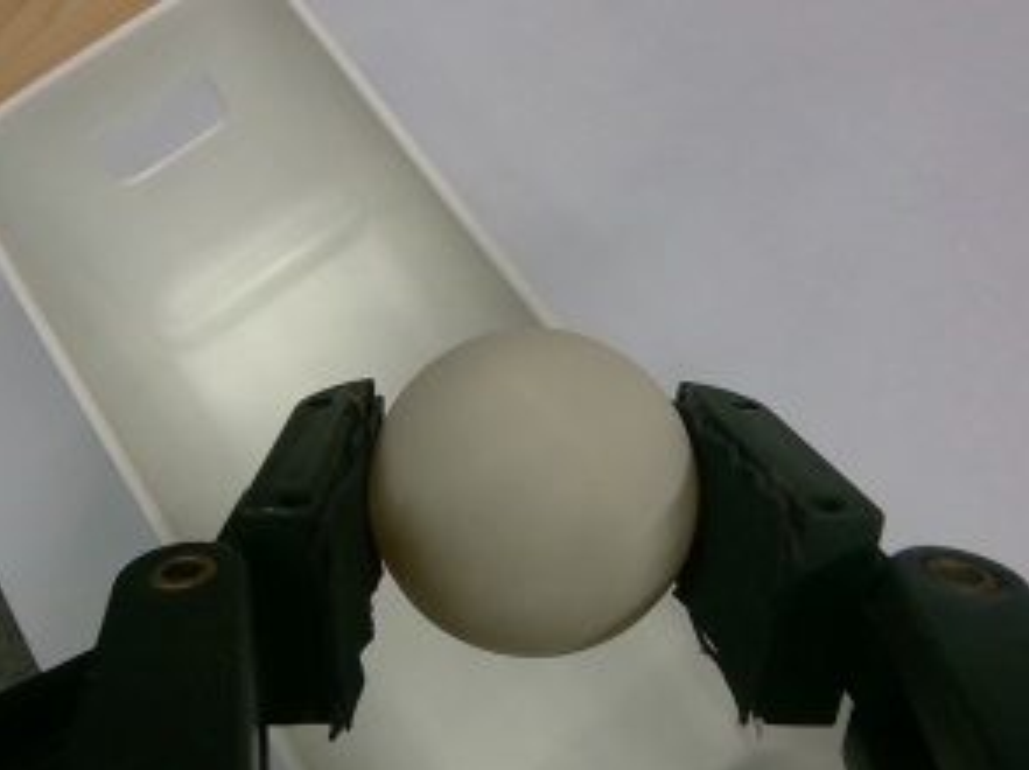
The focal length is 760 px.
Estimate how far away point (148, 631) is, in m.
0.063
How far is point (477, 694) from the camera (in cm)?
23.2
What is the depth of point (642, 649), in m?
0.229
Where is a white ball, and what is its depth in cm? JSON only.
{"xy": [533, 474], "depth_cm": 7.8}
